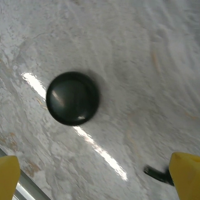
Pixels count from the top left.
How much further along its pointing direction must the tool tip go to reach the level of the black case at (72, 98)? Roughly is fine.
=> Around 6 cm.
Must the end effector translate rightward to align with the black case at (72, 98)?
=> No.
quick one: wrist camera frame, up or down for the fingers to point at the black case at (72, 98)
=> Up.
